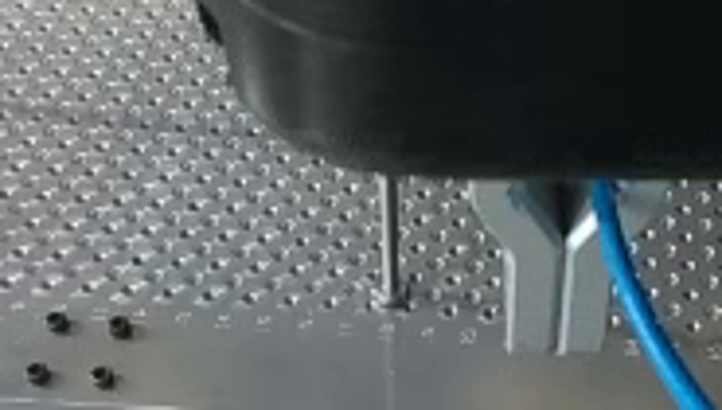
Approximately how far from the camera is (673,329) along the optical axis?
569mm

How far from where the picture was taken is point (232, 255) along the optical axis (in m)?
0.614

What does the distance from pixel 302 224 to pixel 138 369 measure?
11.7cm

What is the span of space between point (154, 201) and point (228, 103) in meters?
0.085

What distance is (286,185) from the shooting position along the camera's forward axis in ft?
2.130

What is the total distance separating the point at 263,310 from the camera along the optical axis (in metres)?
0.588

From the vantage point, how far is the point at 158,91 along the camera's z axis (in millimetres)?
707

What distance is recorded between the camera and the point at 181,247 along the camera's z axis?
0.619 m

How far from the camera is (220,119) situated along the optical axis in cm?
68.8

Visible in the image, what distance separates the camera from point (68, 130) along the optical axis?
2.247 feet

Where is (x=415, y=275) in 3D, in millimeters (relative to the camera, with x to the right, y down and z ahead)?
(28, 36, 601)

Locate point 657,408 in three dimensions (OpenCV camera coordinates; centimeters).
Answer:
(13.7, 9.4, 53.7)

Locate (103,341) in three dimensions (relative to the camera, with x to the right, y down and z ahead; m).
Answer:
(-0.122, 0.066, 0.578)

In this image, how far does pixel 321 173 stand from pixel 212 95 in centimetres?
9.3

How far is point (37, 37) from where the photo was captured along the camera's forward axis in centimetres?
74.7

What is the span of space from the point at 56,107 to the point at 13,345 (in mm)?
173
